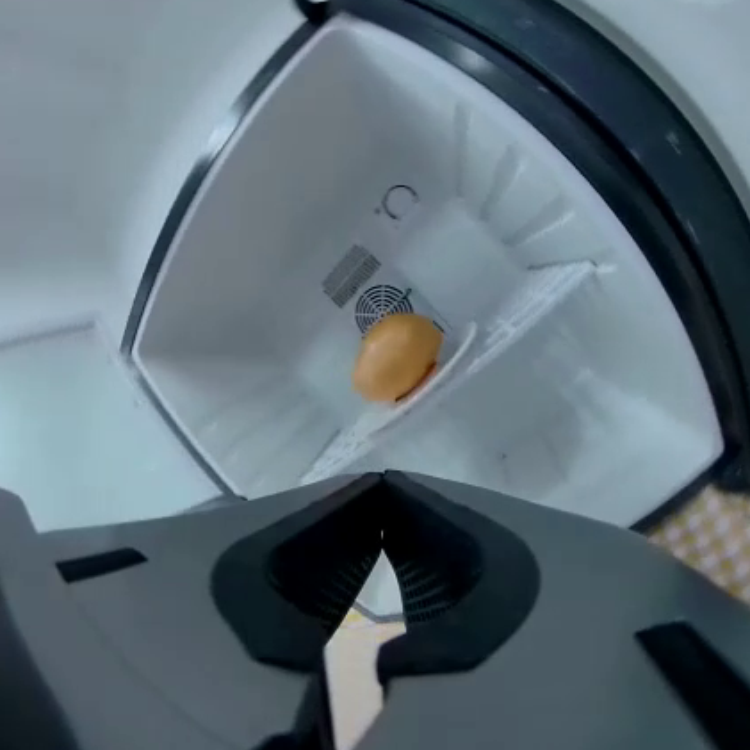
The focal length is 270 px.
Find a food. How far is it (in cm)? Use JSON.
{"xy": [396, 360], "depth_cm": 22.8}
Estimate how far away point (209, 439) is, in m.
0.248
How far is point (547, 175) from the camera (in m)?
0.125
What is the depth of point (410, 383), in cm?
23.7
